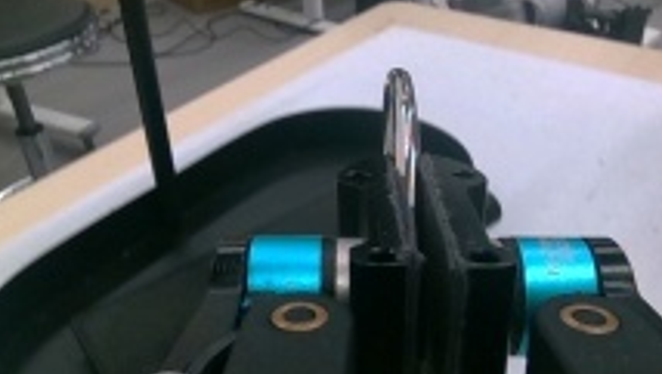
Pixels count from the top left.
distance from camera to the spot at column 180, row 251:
378 millimetres
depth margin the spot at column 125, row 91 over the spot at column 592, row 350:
2012 millimetres
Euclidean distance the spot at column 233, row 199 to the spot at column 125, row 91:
1779 millimetres
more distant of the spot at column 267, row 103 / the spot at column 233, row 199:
the spot at column 267, row 103
